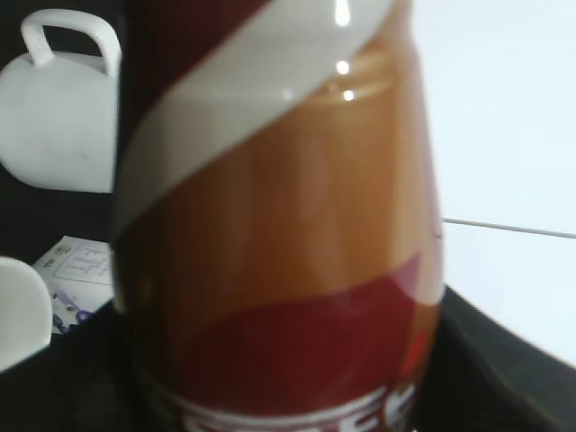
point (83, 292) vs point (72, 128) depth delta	31 millimeters.
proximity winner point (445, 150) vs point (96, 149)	Point (96, 149).
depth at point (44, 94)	200 millimeters.
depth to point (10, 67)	208 millimeters.
